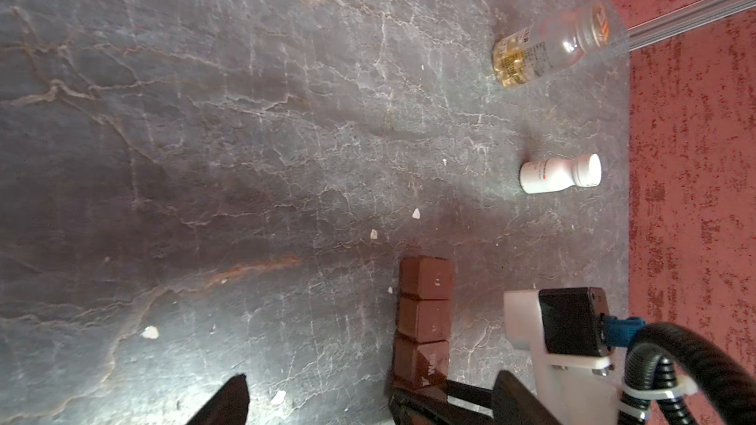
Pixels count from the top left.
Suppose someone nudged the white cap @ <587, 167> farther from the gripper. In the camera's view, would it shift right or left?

right

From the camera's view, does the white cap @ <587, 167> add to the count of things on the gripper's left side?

no

